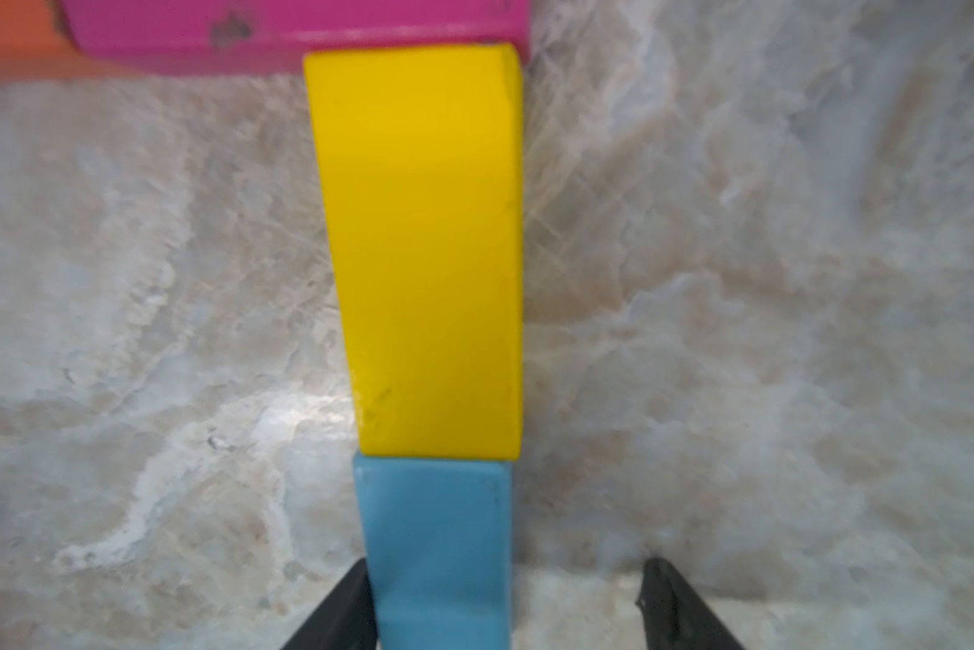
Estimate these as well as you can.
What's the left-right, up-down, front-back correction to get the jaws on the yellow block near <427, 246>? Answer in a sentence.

In the end effector's own frame, reaching the yellow block near <427, 246> takes a move of 0.014 m to the left, 0.072 m up and 0.001 m back.

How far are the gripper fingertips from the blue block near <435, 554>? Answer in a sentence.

The blue block near <435, 554> is located 0.025 m from the end effector's fingertips.

